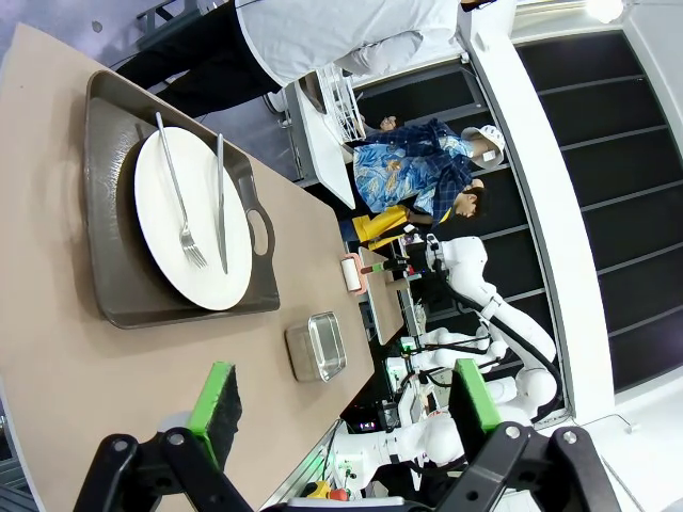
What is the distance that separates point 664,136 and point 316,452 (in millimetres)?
5076

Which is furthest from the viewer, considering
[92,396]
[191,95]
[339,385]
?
[191,95]

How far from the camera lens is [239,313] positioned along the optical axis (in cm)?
54.4

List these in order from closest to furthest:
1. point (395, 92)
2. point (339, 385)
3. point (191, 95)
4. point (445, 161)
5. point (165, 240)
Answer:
1. point (165, 240)
2. point (339, 385)
3. point (191, 95)
4. point (445, 161)
5. point (395, 92)

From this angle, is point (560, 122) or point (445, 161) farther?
point (560, 122)

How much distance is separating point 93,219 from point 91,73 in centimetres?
18.9

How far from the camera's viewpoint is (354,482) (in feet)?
3.559

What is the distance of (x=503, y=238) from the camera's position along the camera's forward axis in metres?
4.330

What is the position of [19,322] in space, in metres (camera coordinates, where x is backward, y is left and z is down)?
(-0.230, 0.254, 0.048)

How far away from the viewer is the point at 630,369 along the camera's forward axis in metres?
3.556

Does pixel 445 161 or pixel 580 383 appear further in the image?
pixel 580 383

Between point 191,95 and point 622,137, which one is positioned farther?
point 622,137

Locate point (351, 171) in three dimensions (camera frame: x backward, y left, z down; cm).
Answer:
(-208.3, -6.1, -49.7)

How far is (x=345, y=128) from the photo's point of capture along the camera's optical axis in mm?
1980

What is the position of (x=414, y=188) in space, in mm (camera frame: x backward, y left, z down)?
(-2034, -398, -396)

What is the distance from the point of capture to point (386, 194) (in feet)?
6.799

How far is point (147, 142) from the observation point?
415 millimetres

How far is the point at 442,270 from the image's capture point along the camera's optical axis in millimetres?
1098

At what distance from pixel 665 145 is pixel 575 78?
4.607ft

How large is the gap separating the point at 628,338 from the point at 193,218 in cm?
479.1

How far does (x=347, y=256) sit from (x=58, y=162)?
1013 mm

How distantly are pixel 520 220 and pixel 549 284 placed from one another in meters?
0.825

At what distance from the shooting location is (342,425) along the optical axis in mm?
1238
